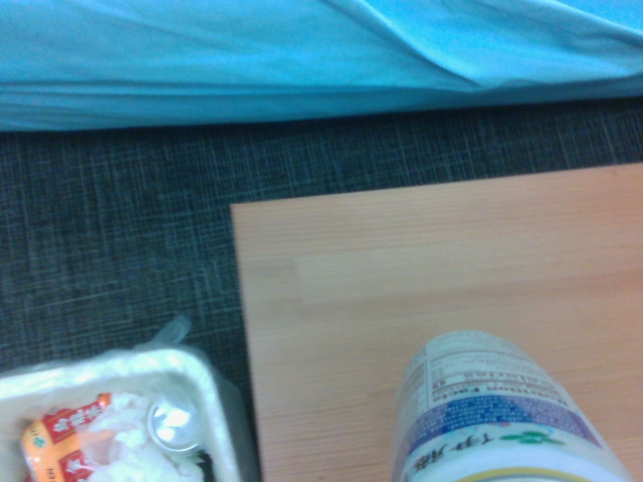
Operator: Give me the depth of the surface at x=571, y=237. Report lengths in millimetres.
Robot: It's about 379 mm away.
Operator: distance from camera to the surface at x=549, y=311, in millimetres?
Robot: 371 mm or so.
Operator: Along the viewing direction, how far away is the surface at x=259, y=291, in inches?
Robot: The surface at x=259, y=291 sits about 14.6 in away.
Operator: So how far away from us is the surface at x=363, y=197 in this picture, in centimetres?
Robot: Close to 38.1 cm.
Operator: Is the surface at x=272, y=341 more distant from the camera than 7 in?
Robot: yes
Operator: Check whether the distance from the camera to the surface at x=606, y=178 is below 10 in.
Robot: no
